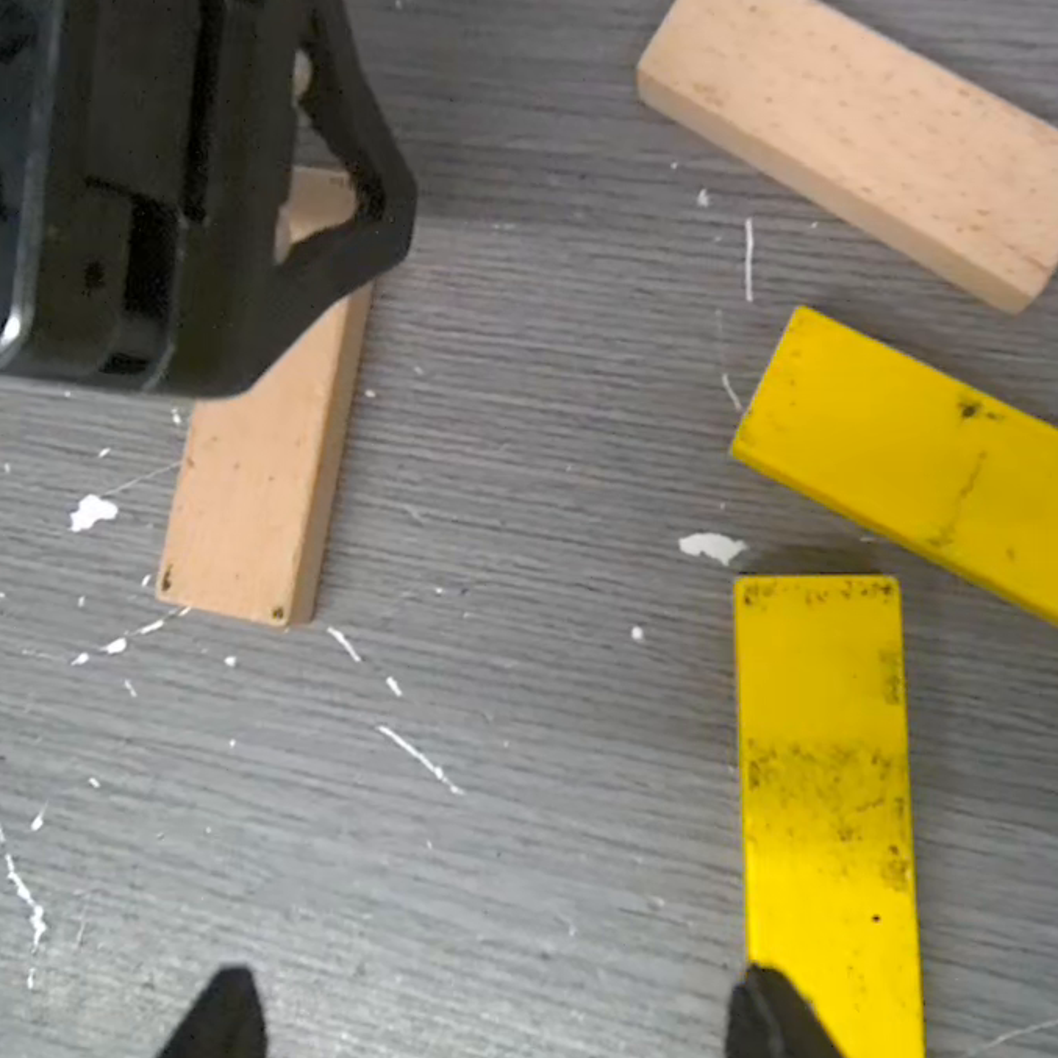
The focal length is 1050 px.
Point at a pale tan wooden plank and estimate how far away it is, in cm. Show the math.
Location: (263, 444)
Opposite edges: (188, 432), (339, 460)
Span in the image = sqrt((339 - 188)**2 + (460 - 432)**2) = 154 px
Actual span ~ 3.3 cm
Distance = focal length * actual span / span in the image = 1050 * 3.3 / 154 = 22.5 cm
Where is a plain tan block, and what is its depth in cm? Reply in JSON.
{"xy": [783, 80], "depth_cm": 21.1}
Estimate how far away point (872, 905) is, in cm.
18.5
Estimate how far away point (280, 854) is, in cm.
21.9
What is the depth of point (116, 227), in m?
0.114
